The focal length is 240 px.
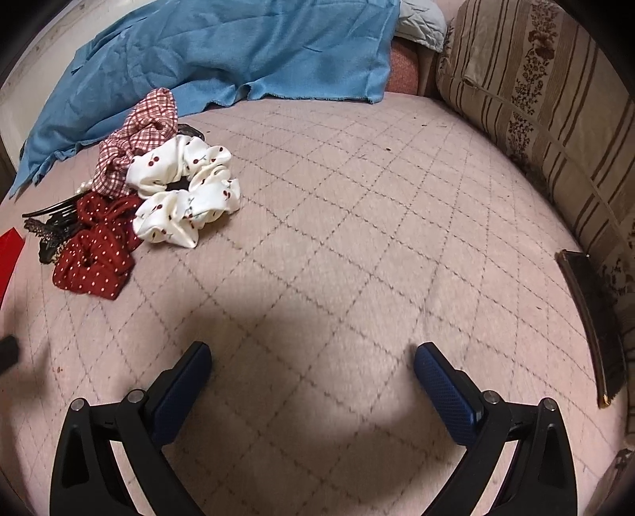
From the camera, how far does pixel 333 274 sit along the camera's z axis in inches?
5.30

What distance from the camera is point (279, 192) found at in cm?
17.4

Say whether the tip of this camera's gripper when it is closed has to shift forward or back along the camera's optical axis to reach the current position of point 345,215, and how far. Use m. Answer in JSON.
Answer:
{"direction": "forward", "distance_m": 0.031}

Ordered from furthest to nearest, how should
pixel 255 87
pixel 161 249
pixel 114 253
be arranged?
1. pixel 255 87
2. pixel 161 249
3. pixel 114 253

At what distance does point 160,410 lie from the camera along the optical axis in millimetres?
58

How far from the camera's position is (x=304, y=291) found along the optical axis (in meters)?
0.129

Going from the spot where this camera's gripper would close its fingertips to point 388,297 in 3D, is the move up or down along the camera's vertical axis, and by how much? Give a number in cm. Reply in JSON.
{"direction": "up", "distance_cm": 2.4}

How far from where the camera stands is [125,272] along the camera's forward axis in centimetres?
12.6

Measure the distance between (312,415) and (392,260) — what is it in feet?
0.315

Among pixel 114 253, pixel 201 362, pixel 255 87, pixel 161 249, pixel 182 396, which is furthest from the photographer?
pixel 255 87

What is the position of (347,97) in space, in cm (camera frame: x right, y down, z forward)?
(5.2, -26.8, 29.7)

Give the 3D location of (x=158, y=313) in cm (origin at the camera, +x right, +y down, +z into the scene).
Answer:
(-9.0, 2.3, 11.9)

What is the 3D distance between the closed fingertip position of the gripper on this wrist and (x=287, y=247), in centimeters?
5.7

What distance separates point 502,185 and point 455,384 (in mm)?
249

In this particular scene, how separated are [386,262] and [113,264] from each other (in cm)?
17.1

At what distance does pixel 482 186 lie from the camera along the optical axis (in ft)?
0.627

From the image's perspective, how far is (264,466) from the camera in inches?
3.09

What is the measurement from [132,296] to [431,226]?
0.207 meters

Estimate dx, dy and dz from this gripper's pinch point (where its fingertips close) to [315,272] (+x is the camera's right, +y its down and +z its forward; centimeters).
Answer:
(0.0, -3.8, 0.7)

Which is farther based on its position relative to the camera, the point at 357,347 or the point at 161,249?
the point at 161,249

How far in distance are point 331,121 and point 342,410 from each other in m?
0.283

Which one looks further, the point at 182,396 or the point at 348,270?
the point at 348,270

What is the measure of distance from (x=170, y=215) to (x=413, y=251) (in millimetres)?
151

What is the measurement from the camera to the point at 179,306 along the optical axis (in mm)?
122

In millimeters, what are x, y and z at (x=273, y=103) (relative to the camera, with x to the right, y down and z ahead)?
(-59, -254, 294)

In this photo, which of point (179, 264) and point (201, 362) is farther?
point (179, 264)

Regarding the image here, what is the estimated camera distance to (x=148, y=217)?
4.63 inches
